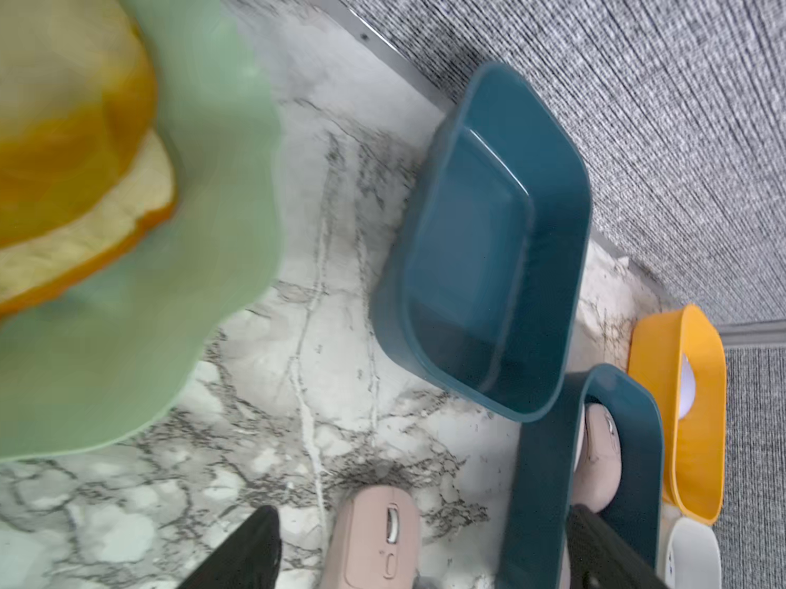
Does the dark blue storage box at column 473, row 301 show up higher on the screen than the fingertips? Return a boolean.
true
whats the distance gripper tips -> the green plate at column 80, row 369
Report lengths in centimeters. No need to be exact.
approx. 15 cm
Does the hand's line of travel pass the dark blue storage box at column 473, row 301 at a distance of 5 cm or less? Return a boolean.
false
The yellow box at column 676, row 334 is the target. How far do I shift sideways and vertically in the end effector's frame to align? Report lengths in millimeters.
308 mm to the right, then 112 mm down
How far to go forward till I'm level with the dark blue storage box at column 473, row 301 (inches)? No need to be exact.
approx. 9 in
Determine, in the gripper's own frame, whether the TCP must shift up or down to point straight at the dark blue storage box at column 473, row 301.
down
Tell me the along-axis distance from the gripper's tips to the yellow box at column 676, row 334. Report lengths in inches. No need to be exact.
approx. 12 in
